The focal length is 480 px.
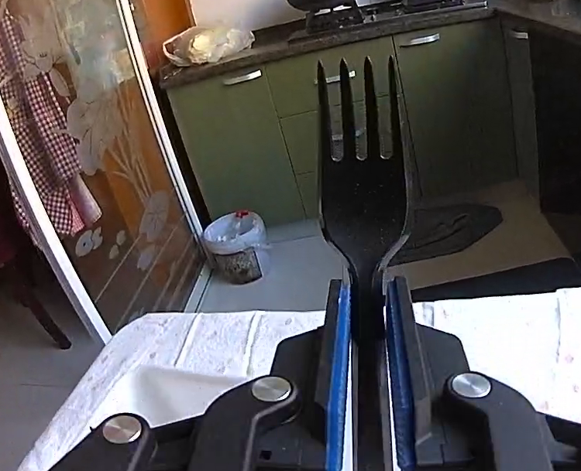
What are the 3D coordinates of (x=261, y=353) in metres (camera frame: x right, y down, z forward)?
(-0.027, 0.105, 0.417)

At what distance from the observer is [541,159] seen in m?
1.410

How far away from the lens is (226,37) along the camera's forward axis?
1733 mm

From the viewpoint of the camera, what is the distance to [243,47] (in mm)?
1796

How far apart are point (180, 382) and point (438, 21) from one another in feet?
4.990

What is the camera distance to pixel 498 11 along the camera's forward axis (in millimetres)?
1401

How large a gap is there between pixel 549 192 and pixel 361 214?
1.512m

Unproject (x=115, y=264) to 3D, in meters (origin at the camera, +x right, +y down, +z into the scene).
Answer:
(-0.516, 0.092, 1.344)

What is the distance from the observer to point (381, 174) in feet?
0.434

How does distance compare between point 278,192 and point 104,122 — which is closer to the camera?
point 104,122

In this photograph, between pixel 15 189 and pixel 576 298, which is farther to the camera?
pixel 15 189

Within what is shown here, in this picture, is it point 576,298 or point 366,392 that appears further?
point 576,298

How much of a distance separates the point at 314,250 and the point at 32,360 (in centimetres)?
128.3

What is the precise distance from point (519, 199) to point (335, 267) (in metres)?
0.792

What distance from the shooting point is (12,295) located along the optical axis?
7.456 feet

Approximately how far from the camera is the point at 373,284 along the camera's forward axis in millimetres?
121

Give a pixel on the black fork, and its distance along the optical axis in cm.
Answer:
(362, 167), 13.4 cm

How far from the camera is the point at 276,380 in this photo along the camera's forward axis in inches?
3.36
